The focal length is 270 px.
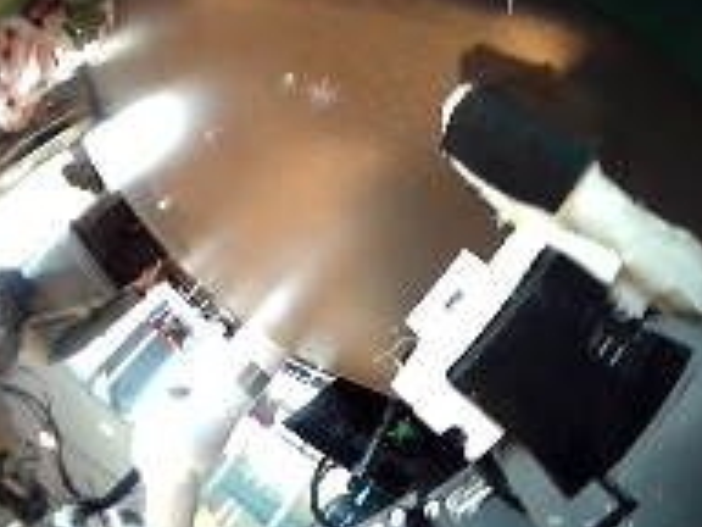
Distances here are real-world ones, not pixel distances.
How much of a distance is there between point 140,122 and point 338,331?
0.798 ft

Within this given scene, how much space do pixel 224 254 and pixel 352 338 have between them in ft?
0.465

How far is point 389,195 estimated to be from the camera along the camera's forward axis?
102mm

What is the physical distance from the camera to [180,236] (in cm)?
31.3

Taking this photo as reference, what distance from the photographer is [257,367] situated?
1.355 feet

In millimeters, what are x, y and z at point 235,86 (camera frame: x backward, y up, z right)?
(-100, 76, -52)

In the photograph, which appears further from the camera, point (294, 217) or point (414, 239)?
point (294, 217)

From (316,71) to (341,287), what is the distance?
0.405ft

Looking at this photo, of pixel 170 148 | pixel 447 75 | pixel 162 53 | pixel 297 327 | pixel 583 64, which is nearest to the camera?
pixel 583 64

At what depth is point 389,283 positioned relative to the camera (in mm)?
144

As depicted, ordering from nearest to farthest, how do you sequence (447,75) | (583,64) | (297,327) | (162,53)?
(583,64)
(447,75)
(162,53)
(297,327)

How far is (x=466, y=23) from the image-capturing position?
4.8 cm

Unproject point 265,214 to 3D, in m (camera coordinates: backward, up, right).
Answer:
(-0.160, 0.029, -0.052)

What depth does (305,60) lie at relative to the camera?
77 millimetres

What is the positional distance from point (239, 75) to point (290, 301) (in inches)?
7.26

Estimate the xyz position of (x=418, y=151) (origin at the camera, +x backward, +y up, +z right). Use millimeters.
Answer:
(-82, 35, 22)

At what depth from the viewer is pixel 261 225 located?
6.78 inches

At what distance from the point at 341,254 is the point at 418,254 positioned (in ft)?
0.151

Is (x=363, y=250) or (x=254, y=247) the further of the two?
(x=254, y=247)

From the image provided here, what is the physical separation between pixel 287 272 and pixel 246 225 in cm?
4.5

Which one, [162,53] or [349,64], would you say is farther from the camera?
[162,53]

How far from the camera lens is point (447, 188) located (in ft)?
0.283

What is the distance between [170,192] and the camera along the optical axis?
0.233m
